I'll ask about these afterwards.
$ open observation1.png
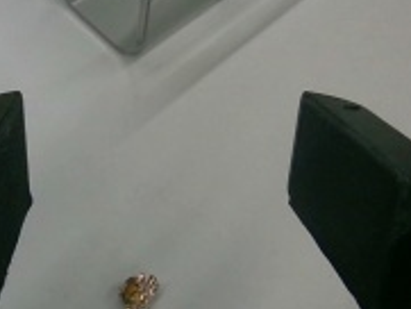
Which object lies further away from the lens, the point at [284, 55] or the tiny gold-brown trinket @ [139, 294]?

point at [284, 55]

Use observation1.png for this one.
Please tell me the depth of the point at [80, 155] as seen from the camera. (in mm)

197

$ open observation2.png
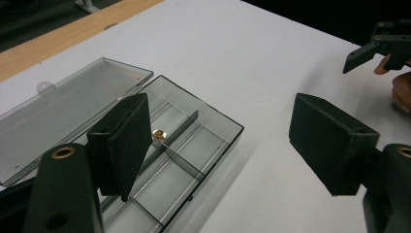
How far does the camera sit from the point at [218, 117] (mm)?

239

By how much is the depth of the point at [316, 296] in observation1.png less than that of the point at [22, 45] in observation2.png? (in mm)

179

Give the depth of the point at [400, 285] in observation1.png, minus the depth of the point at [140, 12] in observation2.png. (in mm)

-369

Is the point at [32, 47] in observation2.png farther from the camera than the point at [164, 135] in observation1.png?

yes

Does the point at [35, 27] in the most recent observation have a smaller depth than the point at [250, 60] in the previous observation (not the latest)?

no

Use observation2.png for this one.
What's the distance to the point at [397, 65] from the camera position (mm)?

241

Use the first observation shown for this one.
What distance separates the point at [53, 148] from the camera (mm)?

196

